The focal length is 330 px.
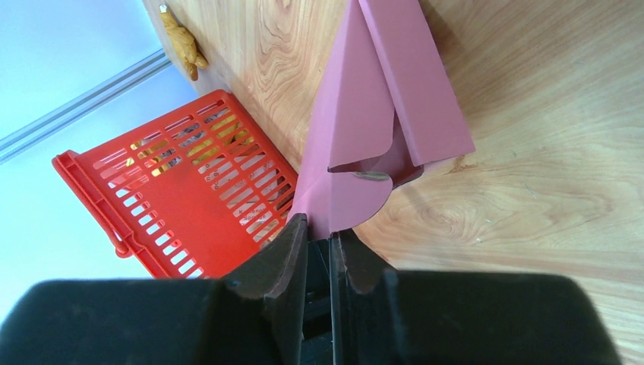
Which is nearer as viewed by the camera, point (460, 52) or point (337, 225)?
point (337, 225)

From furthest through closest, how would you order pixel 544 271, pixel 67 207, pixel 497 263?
1. pixel 67 207
2. pixel 497 263
3. pixel 544 271

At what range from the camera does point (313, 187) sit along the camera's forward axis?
0.134 m

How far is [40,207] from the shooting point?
70.5 centimetres

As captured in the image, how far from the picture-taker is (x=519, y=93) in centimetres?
13.1

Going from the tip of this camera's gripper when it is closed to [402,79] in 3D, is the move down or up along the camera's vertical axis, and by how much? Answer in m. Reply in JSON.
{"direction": "up", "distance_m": 0.055}

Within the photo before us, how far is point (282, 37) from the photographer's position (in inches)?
10.14

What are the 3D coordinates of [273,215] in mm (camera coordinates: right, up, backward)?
(-65, -50, -472)

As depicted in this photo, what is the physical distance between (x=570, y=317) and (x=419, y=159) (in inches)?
3.29

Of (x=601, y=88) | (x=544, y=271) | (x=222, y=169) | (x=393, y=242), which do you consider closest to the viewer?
(x=601, y=88)

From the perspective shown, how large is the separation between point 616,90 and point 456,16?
61mm

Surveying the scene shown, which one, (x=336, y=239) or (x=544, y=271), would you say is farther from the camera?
(x=544, y=271)

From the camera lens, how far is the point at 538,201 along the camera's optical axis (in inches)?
6.26

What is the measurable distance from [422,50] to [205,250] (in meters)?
0.389

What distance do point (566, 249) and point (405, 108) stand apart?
4.86 inches

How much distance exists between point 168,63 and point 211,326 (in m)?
0.904

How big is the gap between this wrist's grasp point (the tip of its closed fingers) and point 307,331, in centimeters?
9.2

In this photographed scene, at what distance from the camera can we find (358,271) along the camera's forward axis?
0.079m

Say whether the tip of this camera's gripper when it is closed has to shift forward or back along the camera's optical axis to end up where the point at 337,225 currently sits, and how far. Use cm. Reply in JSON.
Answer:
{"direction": "back", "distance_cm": 3.3}

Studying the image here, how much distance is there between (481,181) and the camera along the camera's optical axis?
7.19 inches

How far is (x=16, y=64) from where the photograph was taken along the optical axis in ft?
1.861

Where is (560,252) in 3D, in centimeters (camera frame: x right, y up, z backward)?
(12.7, -3.8, -16.9)

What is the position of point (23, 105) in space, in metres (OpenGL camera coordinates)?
(-0.596, 0.152, -0.652)

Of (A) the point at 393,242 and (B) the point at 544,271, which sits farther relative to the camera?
(A) the point at 393,242

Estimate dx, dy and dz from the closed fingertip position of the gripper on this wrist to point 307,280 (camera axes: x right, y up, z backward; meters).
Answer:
(-0.001, -0.048, -0.067)

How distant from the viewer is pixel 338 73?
5.01 inches

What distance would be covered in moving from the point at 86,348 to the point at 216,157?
0.457 m
